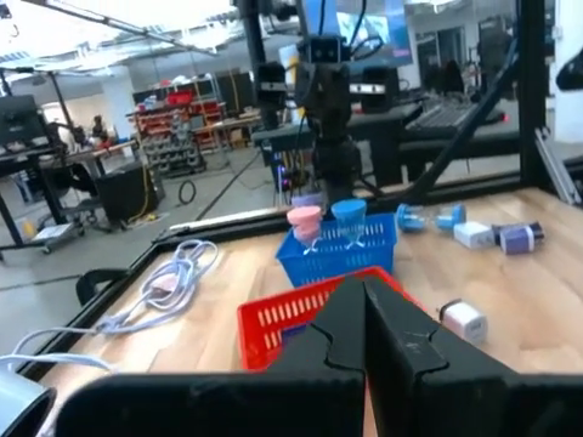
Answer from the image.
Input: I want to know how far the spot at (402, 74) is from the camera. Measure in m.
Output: around 1.370 m
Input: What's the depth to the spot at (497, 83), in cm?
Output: around 65.9 cm
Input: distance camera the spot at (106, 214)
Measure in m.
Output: around 4.093 m
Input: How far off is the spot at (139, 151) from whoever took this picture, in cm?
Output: around 479.7 cm
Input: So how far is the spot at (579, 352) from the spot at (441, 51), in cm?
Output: around 468.6 cm
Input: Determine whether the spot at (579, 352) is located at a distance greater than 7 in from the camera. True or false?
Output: true
